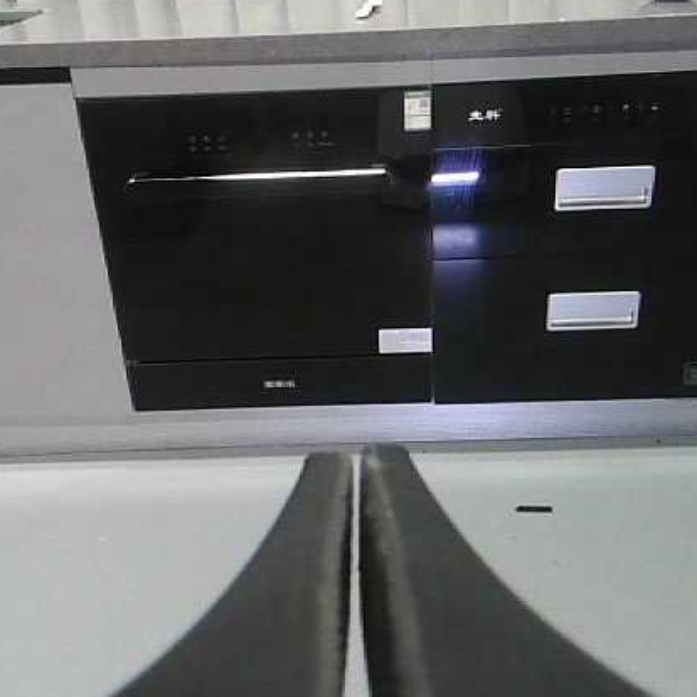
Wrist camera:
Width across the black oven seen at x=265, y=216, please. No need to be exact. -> Best guess: 0.6 m.
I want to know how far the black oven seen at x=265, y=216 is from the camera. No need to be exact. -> Roughly 1.4 m.
